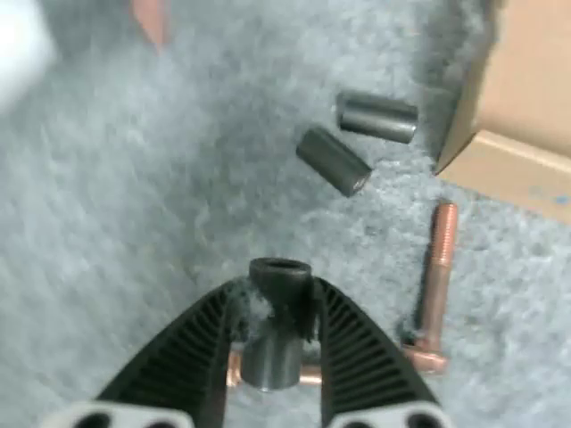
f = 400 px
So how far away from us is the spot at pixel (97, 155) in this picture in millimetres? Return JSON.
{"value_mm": 207}
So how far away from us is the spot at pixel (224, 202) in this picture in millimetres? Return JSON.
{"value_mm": 198}
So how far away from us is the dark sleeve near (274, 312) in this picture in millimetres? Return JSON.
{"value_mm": 122}
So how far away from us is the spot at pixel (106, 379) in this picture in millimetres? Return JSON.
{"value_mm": 184}
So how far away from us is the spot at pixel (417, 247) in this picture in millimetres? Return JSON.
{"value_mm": 188}
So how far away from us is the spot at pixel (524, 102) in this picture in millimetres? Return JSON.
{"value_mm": 187}
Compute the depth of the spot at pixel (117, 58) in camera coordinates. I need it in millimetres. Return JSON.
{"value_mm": 217}
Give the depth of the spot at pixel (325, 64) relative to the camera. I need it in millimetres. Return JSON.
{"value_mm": 208}
